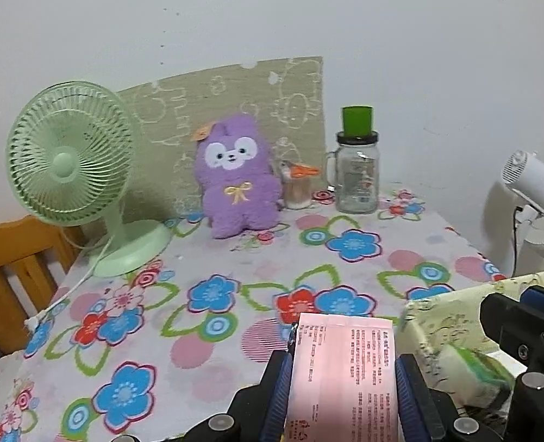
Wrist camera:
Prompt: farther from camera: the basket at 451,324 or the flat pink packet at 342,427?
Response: basket

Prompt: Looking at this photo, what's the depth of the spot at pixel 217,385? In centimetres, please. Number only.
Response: 30.6

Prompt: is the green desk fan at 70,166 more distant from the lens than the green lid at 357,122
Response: Nope

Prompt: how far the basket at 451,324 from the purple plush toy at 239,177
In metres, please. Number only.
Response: 0.419

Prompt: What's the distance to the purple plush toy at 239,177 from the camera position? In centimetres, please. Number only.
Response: 56.7

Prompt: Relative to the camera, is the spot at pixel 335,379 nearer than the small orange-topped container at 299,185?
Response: Yep

